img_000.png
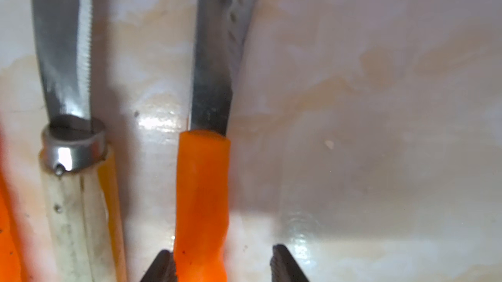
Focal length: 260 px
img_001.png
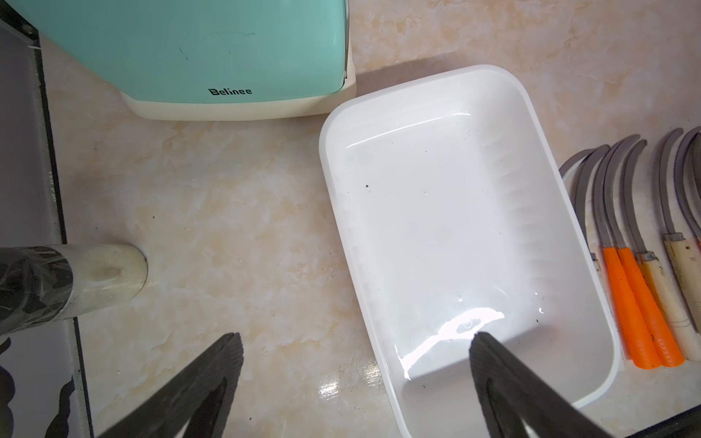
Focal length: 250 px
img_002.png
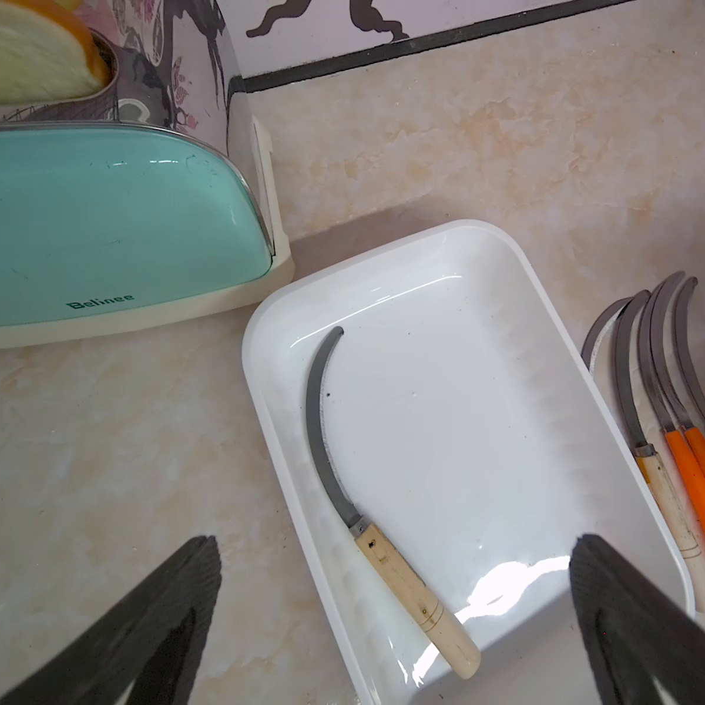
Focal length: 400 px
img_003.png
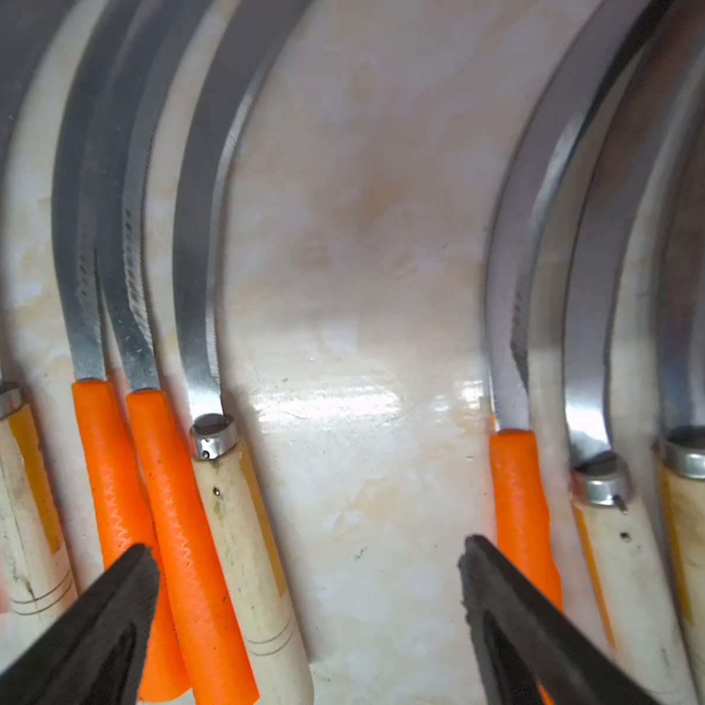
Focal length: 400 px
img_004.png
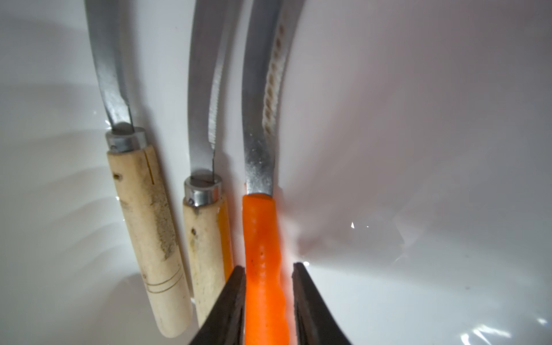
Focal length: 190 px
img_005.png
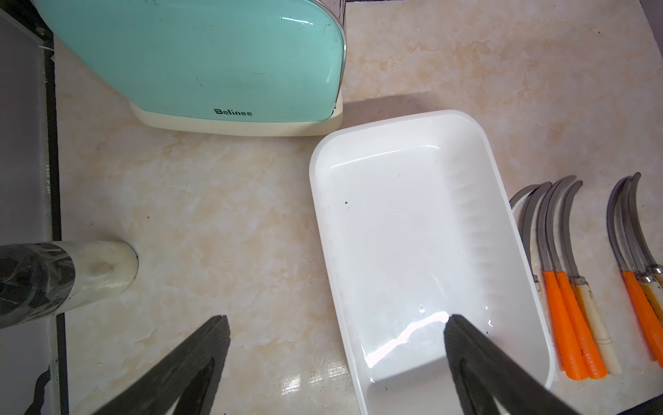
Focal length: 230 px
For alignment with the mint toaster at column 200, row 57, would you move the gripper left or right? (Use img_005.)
Left
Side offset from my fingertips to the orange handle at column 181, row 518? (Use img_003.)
0.053 m left
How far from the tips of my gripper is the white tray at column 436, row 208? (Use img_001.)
0.260 m
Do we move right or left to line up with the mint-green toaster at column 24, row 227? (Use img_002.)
Left
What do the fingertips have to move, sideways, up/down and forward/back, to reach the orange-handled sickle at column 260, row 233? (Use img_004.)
0.005 m left, then 0.023 m up, then 0.004 m forward
